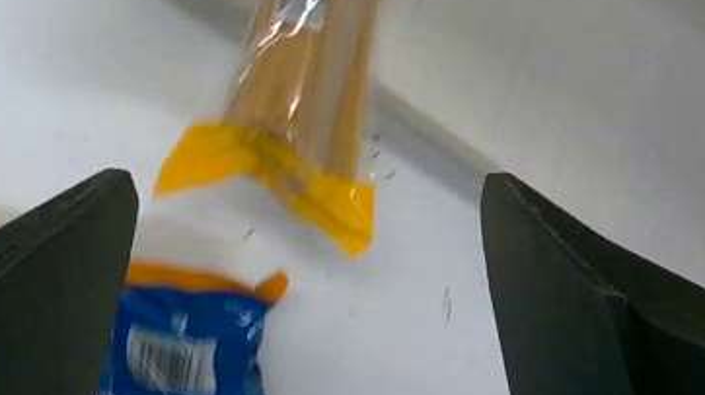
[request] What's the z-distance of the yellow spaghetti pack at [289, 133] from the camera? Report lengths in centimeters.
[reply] The camera sees the yellow spaghetti pack at [289, 133] at a depth of 26.8 cm.
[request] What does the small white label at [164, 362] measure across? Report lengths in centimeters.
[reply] A gripper closing on the small white label at [164, 362] needs an opening of about 2.0 cm.
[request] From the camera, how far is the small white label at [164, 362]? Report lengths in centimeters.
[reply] In this image, the depth of the small white label at [164, 362] is roughly 29.6 cm.
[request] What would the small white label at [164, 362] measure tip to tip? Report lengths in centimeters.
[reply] The maximum extent of the small white label at [164, 362] is roughly 3.4 cm.
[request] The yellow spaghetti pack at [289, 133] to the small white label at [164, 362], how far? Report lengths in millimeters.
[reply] In the real scene, the yellow spaghetti pack at [289, 133] and the small white label at [164, 362] are separated by 108 mm, point to point.
